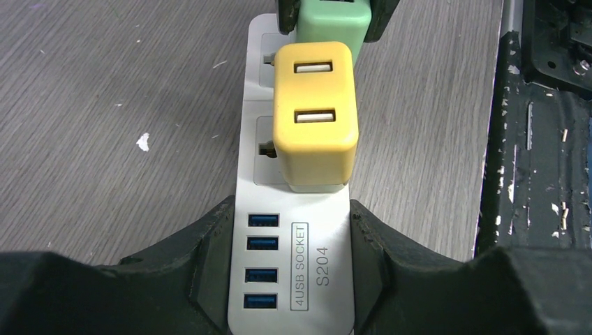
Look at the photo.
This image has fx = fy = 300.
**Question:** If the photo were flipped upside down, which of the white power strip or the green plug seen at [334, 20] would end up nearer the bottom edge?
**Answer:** the green plug

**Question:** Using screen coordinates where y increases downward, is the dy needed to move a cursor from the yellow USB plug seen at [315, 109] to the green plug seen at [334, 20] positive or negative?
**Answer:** negative

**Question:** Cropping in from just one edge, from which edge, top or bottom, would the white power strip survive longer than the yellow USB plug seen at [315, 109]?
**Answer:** top

